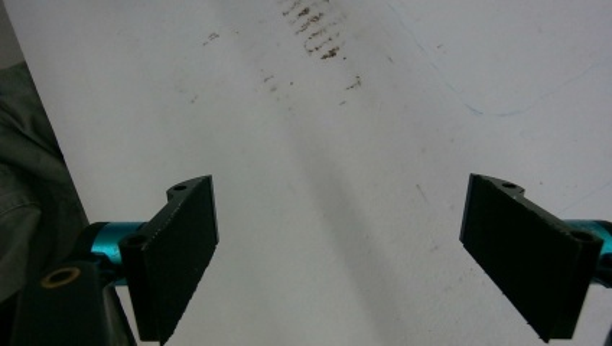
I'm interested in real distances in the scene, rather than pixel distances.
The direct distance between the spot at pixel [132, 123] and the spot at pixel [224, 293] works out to 16.2 cm.
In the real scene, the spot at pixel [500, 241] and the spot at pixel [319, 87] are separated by 19.2 cm, point to point.
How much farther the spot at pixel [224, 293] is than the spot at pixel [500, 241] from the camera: 14.7 cm.
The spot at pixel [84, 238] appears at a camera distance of 7.3 cm.
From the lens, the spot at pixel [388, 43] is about 25.0 cm away.
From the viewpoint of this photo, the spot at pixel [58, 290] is 5.4 cm away.
